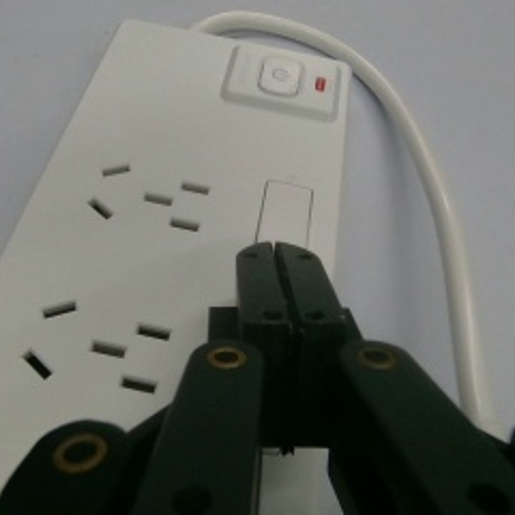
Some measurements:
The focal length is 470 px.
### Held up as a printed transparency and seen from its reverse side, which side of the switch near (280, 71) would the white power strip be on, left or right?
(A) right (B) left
A

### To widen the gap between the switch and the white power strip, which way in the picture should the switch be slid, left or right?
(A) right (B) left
A

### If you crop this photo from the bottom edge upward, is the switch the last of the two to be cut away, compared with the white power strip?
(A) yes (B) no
A

